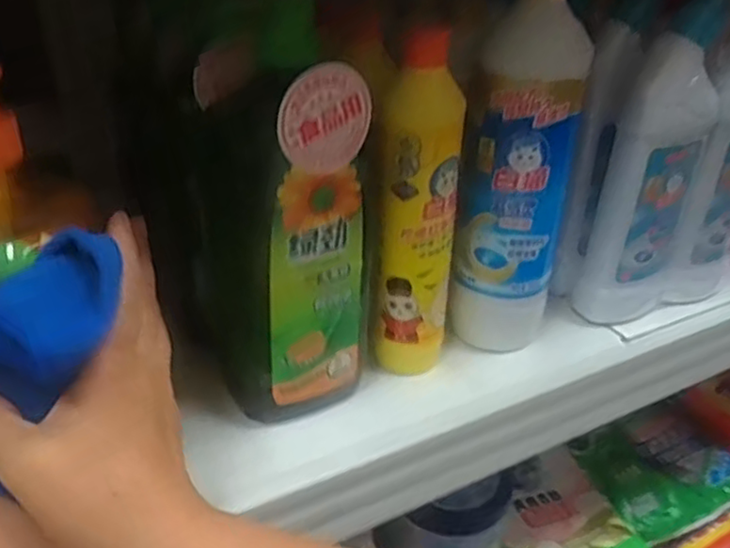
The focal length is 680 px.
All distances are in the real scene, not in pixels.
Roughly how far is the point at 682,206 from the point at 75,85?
634 mm

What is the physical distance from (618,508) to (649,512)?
51mm

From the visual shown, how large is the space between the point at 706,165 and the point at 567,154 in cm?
13.3

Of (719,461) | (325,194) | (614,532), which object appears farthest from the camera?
(719,461)

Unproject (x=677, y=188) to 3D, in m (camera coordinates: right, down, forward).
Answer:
(0.235, -0.064, 0.513)

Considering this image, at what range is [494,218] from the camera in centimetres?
46.8

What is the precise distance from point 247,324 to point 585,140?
29.8 cm

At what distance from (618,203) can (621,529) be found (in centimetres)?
45.5

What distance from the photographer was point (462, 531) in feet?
2.02

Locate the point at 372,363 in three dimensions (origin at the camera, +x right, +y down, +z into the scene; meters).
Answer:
(0.006, 0.064, 0.489)

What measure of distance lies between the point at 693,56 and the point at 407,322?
0.871ft

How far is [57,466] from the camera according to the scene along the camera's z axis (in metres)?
0.29

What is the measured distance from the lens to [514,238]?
0.47 metres

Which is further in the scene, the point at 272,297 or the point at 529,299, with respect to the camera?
the point at 529,299

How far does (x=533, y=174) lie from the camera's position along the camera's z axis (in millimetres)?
450

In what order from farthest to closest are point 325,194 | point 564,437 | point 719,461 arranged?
1. point 719,461
2. point 564,437
3. point 325,194

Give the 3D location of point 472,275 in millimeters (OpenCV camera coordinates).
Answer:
(78, 1, 497)

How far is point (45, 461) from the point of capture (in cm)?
28.8

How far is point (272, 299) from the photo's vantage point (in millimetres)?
397

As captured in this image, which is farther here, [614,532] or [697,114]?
[614,532]

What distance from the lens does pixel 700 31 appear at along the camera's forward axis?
45.7cm

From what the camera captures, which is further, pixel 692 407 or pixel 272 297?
pixel 692 407

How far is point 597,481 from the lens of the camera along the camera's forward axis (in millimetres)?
835
